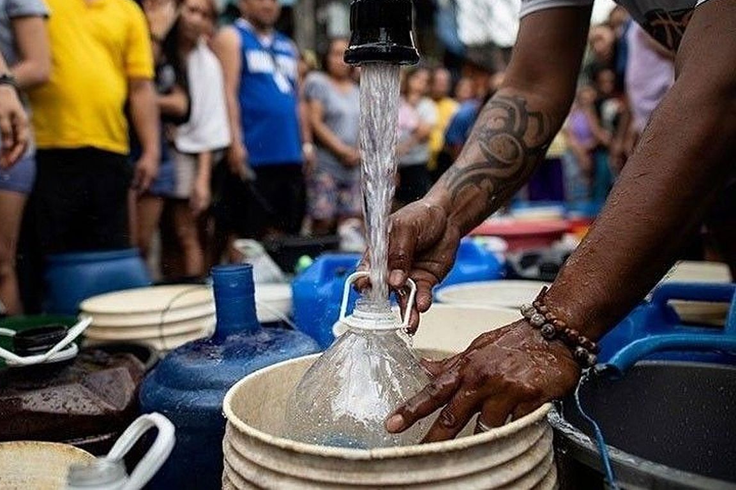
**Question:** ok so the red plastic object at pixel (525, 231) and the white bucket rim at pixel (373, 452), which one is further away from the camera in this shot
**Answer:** red plastic object

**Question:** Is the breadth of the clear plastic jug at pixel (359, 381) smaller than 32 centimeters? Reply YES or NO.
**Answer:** YES.

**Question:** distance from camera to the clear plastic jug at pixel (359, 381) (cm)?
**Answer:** 106.4

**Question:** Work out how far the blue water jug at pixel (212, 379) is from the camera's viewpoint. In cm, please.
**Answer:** 119.2

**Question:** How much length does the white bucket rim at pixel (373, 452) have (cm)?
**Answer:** 28.1

